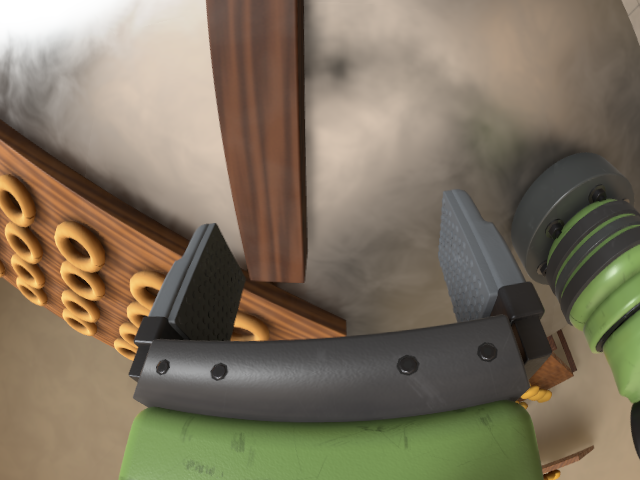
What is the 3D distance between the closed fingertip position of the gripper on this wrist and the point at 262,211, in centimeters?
14.0

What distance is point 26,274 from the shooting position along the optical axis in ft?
1.245

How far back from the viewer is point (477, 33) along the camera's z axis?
184 millimetres

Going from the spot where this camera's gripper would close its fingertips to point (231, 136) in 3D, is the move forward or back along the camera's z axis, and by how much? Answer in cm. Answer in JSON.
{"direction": "forward", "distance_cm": 7.9}

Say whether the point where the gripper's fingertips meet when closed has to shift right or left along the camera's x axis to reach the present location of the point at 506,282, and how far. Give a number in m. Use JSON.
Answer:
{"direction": "right", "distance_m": 0.047}

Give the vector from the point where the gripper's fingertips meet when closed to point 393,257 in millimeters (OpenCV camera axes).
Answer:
(84, 21, 228)

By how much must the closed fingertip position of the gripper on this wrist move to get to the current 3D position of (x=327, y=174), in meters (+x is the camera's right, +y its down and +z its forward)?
(0.002, -0.063, 0.156)

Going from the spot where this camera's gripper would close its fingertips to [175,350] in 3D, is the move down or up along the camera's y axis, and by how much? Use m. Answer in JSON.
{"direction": "down", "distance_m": 0.030}

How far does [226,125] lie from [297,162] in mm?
61

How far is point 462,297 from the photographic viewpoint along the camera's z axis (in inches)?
3.82

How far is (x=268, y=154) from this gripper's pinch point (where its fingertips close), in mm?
119

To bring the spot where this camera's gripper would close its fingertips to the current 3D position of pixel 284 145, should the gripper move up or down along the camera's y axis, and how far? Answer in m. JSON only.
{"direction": "up", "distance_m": 0.070}

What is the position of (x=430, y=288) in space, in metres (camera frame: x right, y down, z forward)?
(0.153, 0.067, 0.398)

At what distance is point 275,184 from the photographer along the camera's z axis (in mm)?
239

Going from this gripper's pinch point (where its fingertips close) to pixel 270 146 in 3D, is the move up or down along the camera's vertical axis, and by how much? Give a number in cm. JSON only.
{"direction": "up", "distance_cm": 7.0}

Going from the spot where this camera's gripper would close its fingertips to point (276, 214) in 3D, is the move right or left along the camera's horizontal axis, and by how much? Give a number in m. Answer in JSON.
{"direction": "left", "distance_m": 0.043}

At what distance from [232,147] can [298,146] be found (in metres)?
0.051

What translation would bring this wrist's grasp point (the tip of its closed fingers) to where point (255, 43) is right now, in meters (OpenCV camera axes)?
(-0.047, -0.127, 0.033)

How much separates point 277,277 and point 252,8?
250 millimetres

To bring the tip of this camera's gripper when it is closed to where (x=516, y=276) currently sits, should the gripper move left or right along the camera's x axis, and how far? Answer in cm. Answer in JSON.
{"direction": "right", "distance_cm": 5.1}
